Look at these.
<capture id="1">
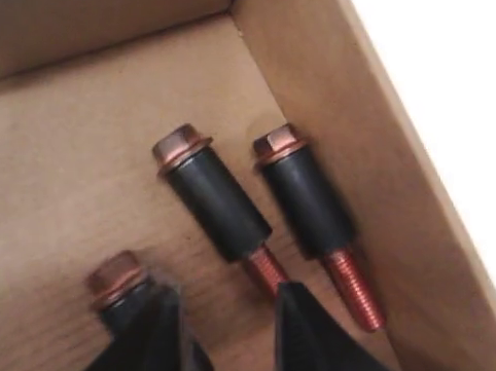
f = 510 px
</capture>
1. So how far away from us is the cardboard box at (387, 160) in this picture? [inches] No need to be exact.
6 inches
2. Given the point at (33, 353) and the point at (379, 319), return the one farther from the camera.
the point at (379, 319)
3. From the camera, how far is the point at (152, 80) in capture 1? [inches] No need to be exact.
7 inches
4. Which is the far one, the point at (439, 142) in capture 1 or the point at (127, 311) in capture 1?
the point at (439, 142) in capture 1
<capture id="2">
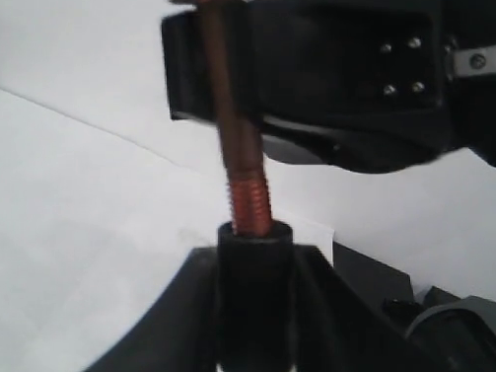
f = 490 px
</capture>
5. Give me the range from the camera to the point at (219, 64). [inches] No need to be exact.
4 inches
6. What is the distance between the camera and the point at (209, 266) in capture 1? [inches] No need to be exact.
6 inches
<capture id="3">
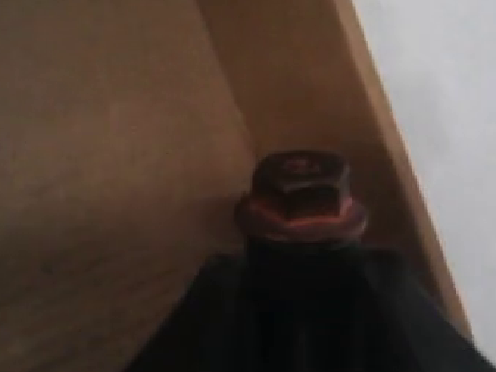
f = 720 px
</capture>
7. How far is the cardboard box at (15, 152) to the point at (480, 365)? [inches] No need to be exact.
4 inches
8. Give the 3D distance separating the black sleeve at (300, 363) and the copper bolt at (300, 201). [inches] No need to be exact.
1 inch
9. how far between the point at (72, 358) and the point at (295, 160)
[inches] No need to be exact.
3 inches
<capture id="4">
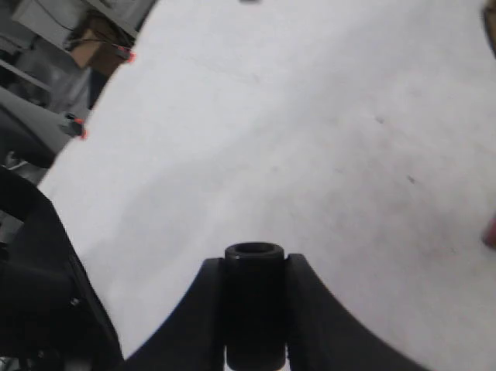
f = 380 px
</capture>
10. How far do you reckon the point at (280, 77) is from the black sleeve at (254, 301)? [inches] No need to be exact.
11 inches
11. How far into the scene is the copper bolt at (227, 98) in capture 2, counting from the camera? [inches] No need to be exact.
4 inches
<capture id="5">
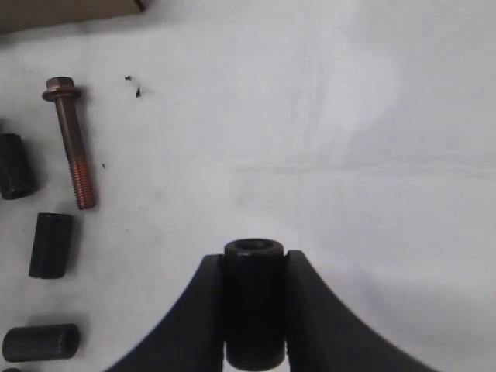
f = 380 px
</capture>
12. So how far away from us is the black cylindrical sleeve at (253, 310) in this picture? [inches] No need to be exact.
4 inches
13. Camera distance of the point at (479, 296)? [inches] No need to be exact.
7 inches
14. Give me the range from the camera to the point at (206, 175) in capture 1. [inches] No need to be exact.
6 inches
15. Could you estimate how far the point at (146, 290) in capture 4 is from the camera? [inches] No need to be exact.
14 inches
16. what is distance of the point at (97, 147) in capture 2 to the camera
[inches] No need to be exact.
29 inches
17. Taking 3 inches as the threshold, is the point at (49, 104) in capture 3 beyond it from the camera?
yep
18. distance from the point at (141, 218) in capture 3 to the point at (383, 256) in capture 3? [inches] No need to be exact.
3 inches
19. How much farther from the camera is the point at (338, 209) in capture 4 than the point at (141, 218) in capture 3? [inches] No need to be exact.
4 inches
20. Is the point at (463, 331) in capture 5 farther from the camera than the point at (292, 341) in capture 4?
yep
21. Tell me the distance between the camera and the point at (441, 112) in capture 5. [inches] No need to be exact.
8 inches
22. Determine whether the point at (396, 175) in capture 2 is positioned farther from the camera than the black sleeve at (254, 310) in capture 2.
yep
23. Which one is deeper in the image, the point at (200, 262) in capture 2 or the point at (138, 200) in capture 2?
the point at (138, 200) in capture 2
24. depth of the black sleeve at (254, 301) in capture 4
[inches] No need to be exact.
4 inches
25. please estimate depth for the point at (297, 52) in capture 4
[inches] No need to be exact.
13 inches
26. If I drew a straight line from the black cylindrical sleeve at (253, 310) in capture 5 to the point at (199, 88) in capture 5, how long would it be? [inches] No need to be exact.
6 inches
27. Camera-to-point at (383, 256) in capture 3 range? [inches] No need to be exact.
4 inches
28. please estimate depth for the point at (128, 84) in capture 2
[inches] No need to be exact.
28 inches
